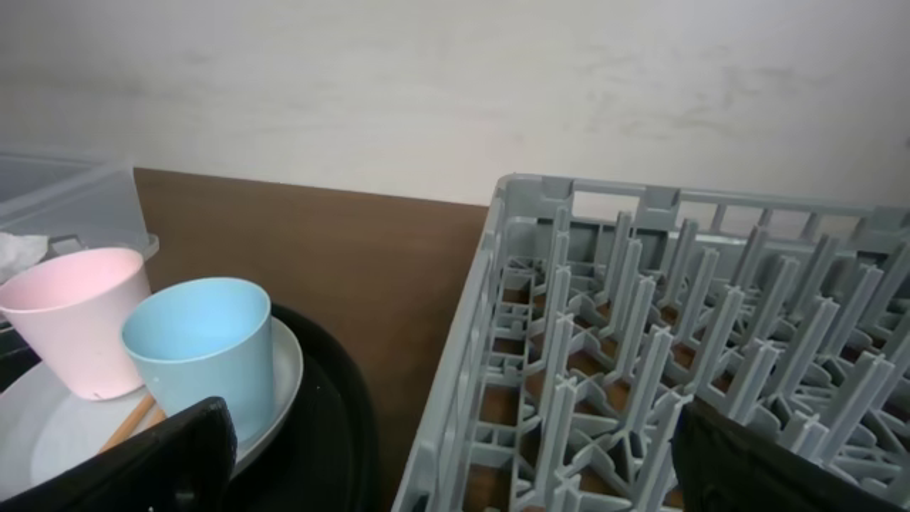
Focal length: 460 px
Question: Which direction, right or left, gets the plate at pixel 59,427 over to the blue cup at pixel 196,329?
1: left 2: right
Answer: 2

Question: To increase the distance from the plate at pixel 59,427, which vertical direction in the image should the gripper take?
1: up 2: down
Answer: 1

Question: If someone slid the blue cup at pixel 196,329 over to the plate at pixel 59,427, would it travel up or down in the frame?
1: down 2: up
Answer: 1

